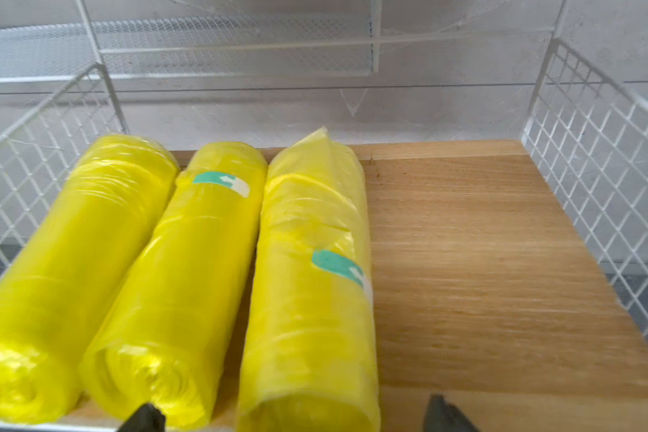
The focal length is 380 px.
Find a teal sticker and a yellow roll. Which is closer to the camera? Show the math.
Teal sticker: at (229, 181), depth ≈ 19.1 cm
Yellow roll: at (13, 358), depth ≈ 12.8 cm
Compare the depths: 12.8 < 19.1
Closer to the camera: yellow roll
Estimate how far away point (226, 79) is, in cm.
42.0
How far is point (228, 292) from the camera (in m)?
0.156
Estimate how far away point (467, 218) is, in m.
0.216
